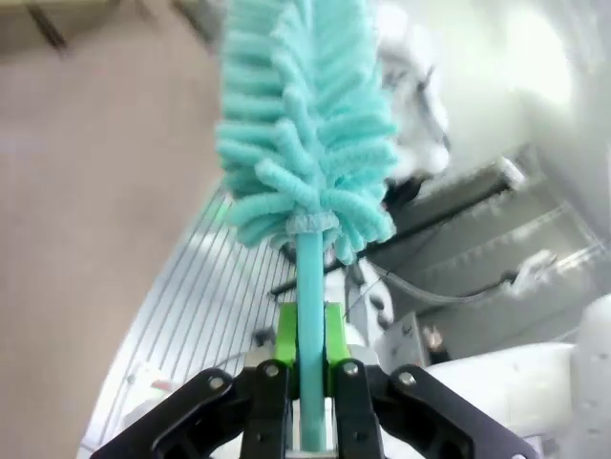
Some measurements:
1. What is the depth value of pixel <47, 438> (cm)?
Looking through the camera, pixel <47, 438> is about 24.5 centimetres away.
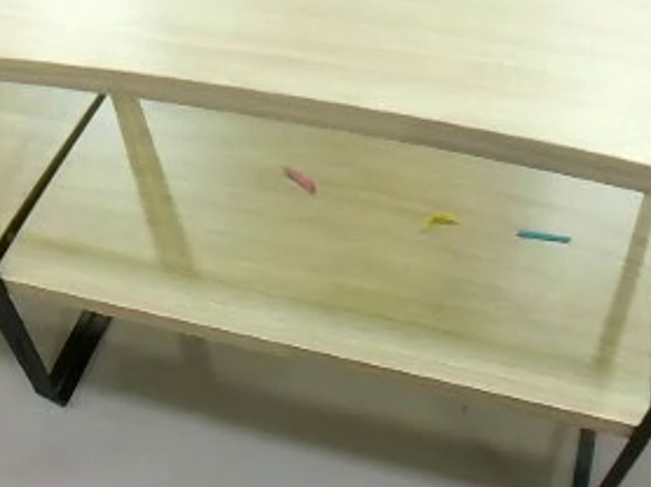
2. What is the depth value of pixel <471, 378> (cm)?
Looking through the camera, pixel <471, 378> is about 44.9 centimetres away.
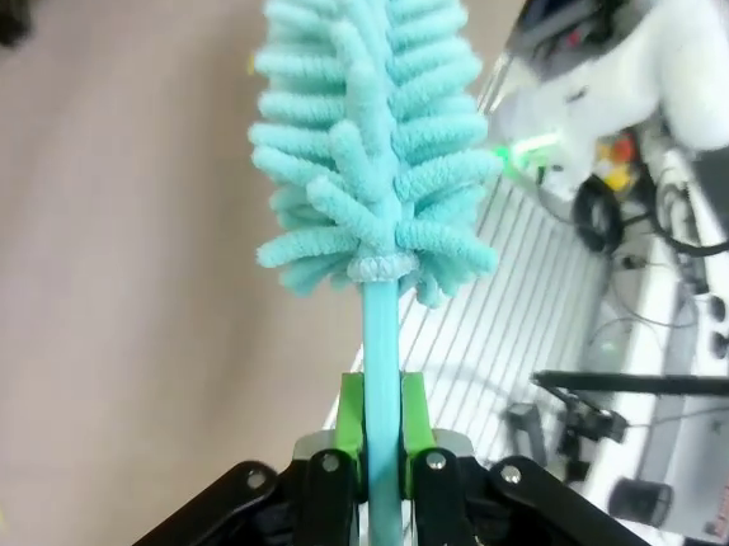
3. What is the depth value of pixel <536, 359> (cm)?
Looking through the camera, pixel <536, 359> is about 72.6 centimetres away.
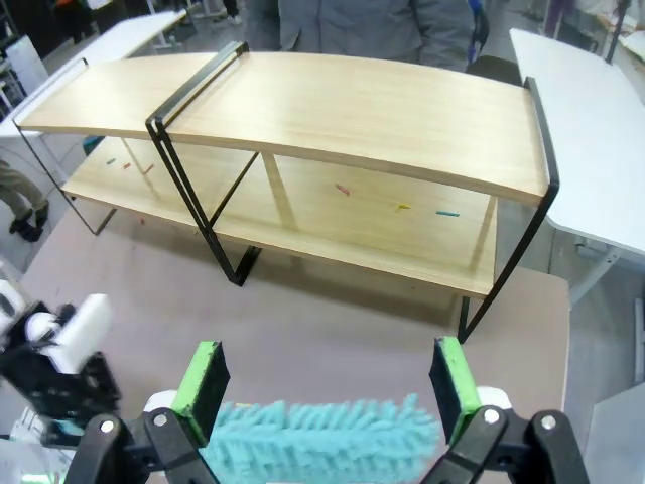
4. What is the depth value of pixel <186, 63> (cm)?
Looking through the camera, pixel <186, 63> is about 47.5 centimetres away.
